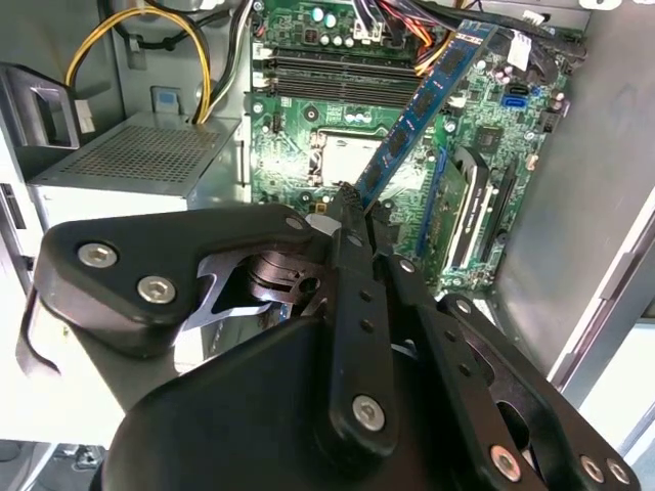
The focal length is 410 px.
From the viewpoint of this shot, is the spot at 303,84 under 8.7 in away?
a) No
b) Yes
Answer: a
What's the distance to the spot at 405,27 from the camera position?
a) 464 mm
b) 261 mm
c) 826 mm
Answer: b
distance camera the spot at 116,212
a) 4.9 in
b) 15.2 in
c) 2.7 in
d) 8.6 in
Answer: d
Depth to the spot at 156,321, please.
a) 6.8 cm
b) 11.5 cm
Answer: a
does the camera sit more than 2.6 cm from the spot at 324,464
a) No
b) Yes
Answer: b
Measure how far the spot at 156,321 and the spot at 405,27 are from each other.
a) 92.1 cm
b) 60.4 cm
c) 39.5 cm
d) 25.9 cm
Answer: d
